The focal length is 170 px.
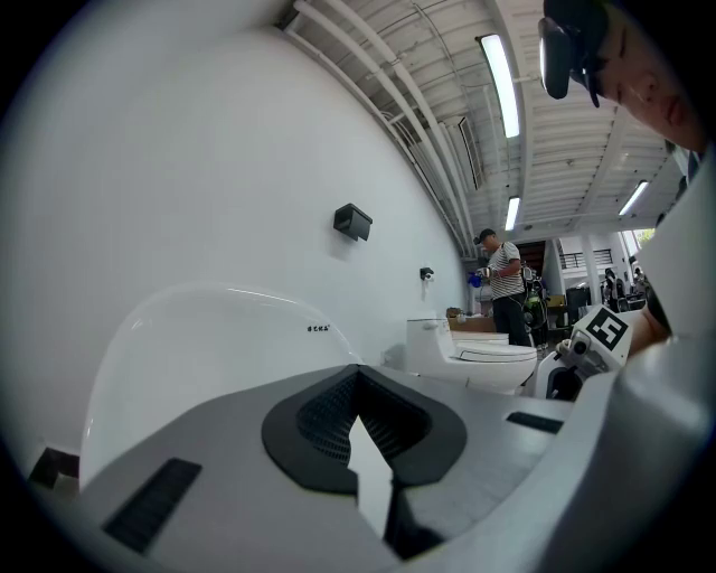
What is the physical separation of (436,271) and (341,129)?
1.737m

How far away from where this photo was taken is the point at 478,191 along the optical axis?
2.520m

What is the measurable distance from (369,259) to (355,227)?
0.836 feet

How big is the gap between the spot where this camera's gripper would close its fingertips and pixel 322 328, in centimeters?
23.6

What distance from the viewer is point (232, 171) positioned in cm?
45.2

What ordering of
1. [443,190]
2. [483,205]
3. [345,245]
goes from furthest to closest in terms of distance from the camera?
[483,205], [443,190], [345,245]

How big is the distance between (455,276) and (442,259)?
0.866 m

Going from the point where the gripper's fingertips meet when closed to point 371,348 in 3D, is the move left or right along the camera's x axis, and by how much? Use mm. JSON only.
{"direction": "right", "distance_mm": 62}

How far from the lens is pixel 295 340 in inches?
11.39

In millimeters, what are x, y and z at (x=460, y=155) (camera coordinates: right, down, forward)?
(1483, -1919, 1894)

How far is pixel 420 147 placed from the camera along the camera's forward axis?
1.761 metres

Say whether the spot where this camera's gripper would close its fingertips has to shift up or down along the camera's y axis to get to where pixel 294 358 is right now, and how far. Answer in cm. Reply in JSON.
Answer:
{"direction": "down", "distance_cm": 8.0}

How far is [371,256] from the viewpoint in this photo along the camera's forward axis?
3.283 ft

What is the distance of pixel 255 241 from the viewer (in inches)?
20.56

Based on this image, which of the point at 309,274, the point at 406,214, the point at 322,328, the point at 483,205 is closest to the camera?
the point at 322,328

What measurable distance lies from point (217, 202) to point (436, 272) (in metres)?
2.069

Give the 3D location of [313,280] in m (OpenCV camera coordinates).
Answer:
(-0.190, -0.020, 0.688)

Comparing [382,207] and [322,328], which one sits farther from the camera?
[382,207]

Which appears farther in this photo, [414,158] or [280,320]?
[414,158]

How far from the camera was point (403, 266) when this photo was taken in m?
1.289

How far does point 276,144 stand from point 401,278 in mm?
1113

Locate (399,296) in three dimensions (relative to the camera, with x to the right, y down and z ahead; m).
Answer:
(0.293, 0.079, 1.200)

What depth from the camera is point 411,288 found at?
1.349 metres

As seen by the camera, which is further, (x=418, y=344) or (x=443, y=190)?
(x=443, y=190)

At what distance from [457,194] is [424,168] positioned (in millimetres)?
797

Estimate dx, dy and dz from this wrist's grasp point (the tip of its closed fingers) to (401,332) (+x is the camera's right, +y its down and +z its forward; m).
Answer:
(0.290, 0.289, 1.055)

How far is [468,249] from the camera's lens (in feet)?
11.961
